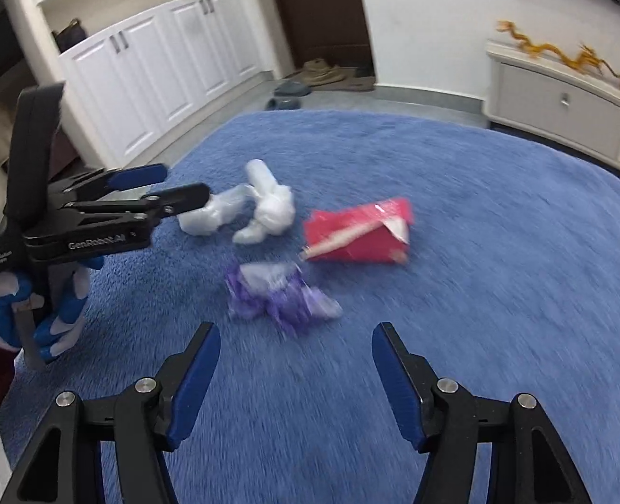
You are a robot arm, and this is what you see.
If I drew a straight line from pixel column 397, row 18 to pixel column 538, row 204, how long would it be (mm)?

1386 mm

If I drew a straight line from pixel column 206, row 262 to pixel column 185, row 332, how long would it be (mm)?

64 mm

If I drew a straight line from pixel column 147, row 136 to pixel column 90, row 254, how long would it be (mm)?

1846 mm

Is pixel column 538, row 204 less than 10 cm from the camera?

No

